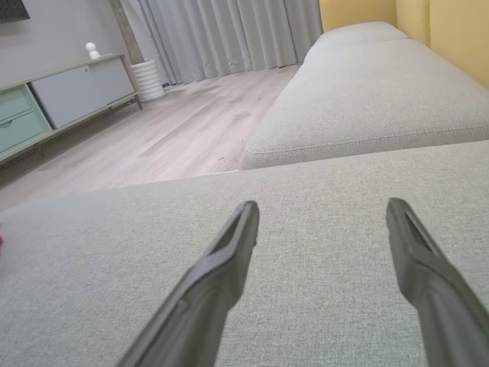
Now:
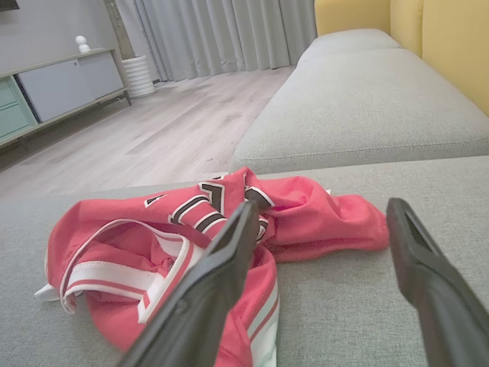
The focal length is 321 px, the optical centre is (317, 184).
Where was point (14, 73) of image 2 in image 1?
[28, 82]
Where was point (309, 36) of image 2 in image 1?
[315, 32]
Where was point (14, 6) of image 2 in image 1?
[25, 16]
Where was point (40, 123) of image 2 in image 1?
[55, 129]
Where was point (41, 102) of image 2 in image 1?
[54, 109]
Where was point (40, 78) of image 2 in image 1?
[53, 85]
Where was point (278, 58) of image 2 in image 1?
[285, 57]
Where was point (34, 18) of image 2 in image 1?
[44, 27]
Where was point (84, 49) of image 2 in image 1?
[95, 55]
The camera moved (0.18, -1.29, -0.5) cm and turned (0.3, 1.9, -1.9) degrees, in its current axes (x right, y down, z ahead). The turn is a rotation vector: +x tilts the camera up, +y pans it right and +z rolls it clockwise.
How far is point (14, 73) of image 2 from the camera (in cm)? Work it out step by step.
Same point in image 1: (28, 82)
Lens distortion: too large to triangulate
Depth by eye ≈ 185.5 cm
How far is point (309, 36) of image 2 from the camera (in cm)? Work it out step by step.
Same point in image 1: (315, 32)
Lens distortion: small
With the camera's turn undone = (315, 32) rotated by (-0.3, -1.9, 1.9) degrees = (309, 34)
Shift in y = 34 - 36 = -2 px, too small to triangulate
Depth by eye ≈ 350.4 cm
